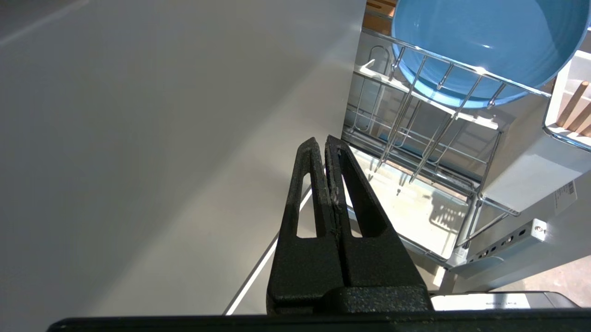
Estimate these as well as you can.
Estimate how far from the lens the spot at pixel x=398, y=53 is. 43.2 centimetres, roughly.
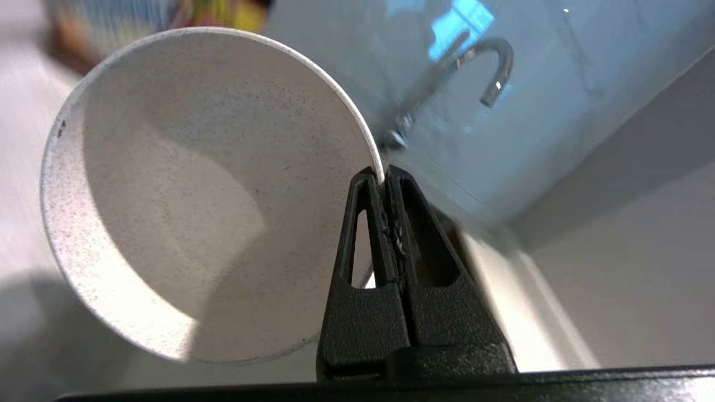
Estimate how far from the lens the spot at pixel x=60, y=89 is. 35.8 centimetres, roughly.
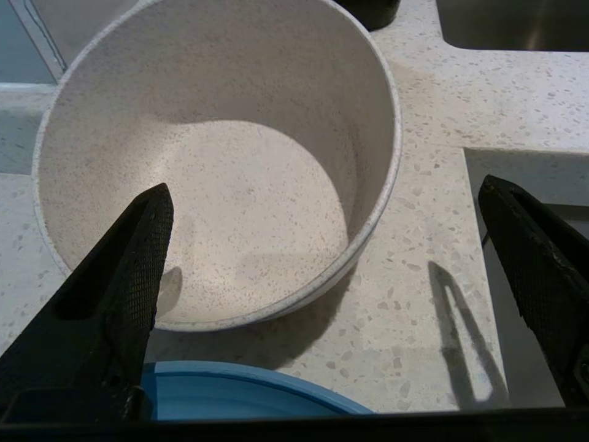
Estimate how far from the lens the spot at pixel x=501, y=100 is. 22.7 centimetres, roughly.
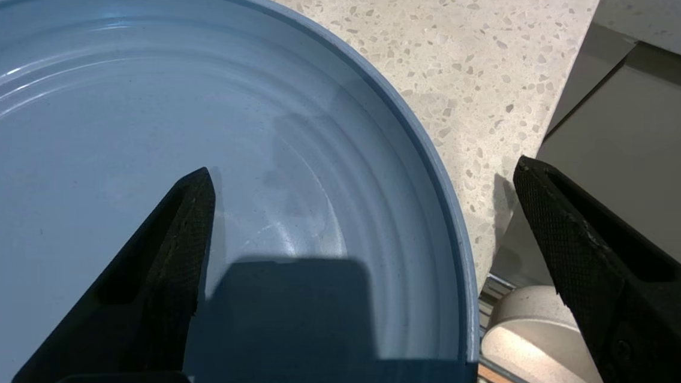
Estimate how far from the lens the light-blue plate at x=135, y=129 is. 14.6 centimetres, roughly.
